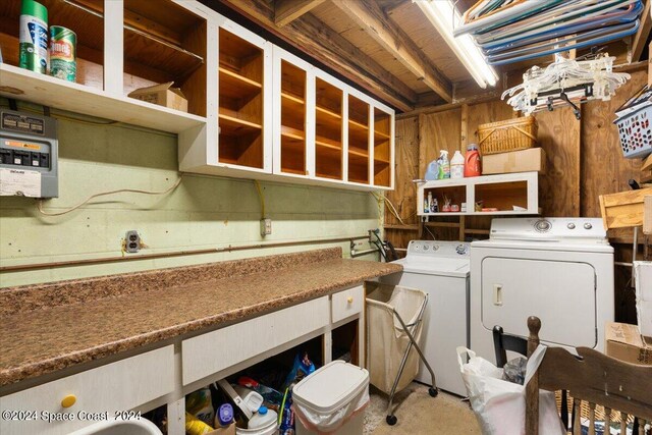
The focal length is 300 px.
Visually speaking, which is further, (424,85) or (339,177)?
(424,85)

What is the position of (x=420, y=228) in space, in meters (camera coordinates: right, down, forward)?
(1.00, 0.12, 3.19)

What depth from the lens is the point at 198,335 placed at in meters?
1.15

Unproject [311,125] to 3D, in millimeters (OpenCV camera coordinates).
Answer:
(-103, -638, 2086)

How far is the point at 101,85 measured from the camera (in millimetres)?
1415

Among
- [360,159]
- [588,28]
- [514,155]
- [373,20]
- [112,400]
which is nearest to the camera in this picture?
[112,400]

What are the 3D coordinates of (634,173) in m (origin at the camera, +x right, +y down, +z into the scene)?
(2.30, -0.33, 2.23)

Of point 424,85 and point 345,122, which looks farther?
point 424,85

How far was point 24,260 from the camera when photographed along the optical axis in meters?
1.22

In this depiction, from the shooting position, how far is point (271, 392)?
1.64m

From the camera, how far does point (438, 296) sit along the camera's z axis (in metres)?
2.26

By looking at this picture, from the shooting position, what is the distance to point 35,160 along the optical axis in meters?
1.20

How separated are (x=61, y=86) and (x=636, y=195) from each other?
2517 mm

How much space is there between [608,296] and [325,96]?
2.33 m

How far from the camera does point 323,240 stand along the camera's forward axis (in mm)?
2664

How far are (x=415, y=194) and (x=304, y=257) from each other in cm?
158

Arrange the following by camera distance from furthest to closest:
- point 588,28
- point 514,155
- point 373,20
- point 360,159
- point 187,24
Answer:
point 360,159, point 514,155, point 373,20, point 187,24, point 588,28

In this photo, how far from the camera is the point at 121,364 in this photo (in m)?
0.95

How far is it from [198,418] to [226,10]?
220 cm

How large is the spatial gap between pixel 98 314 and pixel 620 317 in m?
3.25

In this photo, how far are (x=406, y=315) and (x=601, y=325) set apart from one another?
1.12m

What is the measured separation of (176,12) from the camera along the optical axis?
1464 millimetres
